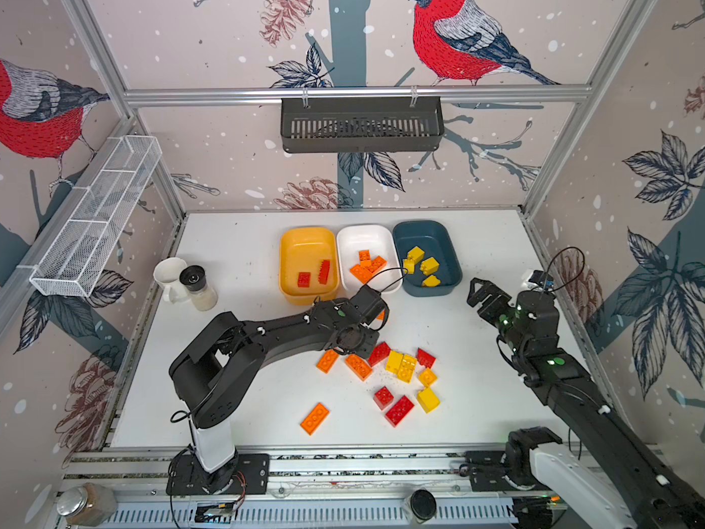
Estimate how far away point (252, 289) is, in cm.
102.5
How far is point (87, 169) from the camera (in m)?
0.824
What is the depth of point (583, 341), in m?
0.984
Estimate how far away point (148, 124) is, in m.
1.019
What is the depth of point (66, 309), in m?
0.772
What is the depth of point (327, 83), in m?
0.958
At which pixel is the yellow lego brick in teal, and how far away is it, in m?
(416, 254), 1.075 m
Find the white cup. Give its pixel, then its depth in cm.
(167, 273), 95.8 cm
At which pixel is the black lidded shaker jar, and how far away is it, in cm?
(194, 277), 93.0 cm
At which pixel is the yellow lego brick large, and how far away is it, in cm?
(402, 366), 88.0 cm
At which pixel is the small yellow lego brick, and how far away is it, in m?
(428, 377), 0.872 m
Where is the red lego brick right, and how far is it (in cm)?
(426, 359), 88.2 cm
